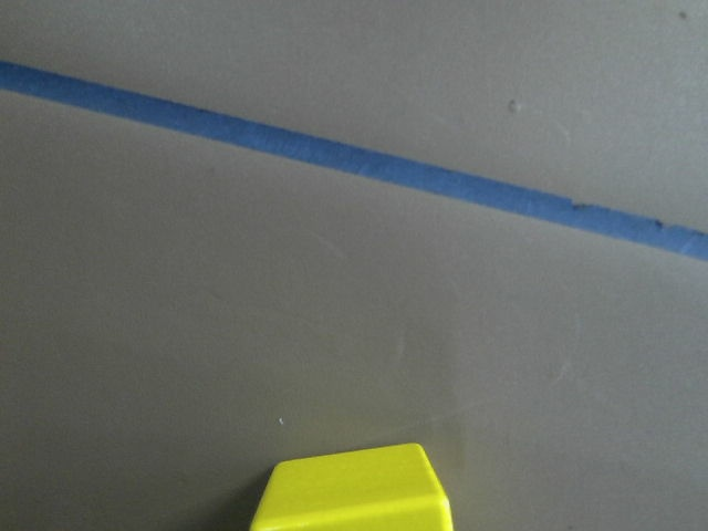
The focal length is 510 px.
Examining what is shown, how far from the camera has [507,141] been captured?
0.180 metres

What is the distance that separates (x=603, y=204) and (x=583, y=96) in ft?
0.127

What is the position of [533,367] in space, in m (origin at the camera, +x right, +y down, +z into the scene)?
(0.061, 0.034, 0.176)

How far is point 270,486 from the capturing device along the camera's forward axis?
151 mm

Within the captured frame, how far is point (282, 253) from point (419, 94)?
7.3 centimetres

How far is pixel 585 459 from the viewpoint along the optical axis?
0.175 meters

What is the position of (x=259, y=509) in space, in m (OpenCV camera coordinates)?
(-0.025, 0.063, 0.135)

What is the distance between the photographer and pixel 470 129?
0.180 metres

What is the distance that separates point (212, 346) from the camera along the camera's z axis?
174 millimetres

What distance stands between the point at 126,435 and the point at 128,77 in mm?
122

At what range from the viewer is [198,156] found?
17.7cm

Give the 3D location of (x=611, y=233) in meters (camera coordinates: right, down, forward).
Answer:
(0.089, -0.012, 0.179)

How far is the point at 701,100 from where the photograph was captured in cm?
18.2

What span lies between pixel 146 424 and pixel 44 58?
0.430ft

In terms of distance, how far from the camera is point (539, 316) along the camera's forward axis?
177 millimetres

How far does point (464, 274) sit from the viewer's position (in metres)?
0.177

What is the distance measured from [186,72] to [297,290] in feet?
0.279

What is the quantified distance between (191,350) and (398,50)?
126 mm
